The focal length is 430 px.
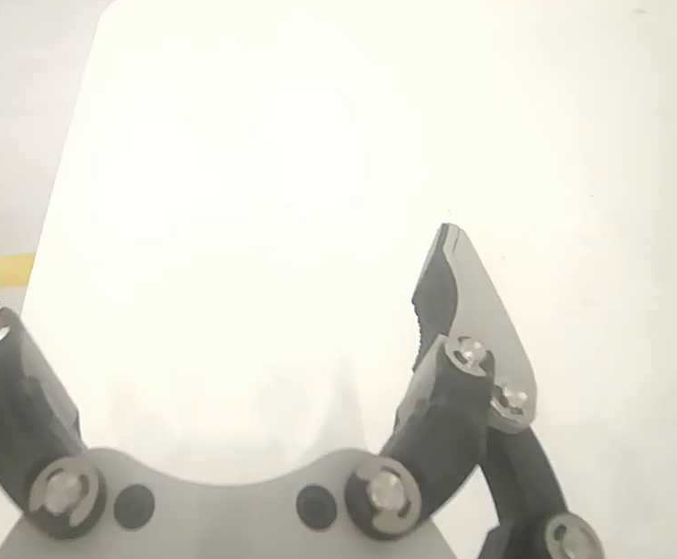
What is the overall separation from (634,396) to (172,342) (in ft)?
0.790

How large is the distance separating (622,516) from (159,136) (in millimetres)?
359

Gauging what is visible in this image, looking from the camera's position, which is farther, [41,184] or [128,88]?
[41,184]

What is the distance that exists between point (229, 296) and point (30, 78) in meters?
1.866

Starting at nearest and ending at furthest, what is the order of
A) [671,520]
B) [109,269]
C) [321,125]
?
1. [671,520]
2. [109,269]
3. [321,125]

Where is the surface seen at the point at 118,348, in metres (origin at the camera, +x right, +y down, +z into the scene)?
(-0.130, 0.044, 0.245)

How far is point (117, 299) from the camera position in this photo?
0.849 ft

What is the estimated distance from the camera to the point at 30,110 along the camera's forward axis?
1362mm

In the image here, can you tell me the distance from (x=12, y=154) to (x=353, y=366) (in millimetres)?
1615

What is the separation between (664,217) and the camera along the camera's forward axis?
302 mm

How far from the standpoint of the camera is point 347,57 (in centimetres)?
37.0

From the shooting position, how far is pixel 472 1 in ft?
1.340

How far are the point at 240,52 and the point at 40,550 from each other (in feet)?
1.340

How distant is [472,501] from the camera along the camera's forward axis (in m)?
0.226

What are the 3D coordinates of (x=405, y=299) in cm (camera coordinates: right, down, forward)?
(3.7, 1.1, 26.9)

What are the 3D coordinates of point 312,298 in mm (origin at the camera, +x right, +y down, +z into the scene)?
(-15, 11, 267)

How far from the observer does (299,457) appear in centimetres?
22.8

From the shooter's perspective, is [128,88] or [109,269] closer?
[109,269]

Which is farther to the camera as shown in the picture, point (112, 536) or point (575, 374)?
point (575, 374)

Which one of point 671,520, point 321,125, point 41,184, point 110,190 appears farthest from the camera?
point 41,184

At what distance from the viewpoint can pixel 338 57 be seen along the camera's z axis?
37.0cm

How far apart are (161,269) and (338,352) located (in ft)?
0.406

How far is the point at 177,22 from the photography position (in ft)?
1.292
